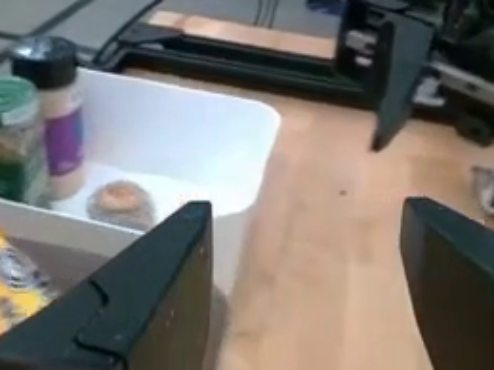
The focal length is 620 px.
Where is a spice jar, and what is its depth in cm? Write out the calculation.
Pixel: (42, 56)
Opposite edges: (42, 36), (56, 200)
Size in pixels = sqrt((56 - 42)**2 + (200 - 36)**2) = 165 px
Actual size ~ 11.5 cm
Distance from the camera = focal length * actual size / size in pixels = 620 * 11.5 / 165 = 43.2 cm
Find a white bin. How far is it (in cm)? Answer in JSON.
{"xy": [184, 140], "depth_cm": 46.4}
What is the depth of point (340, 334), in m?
0.367
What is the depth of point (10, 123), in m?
0.350
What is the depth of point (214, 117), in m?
0.451
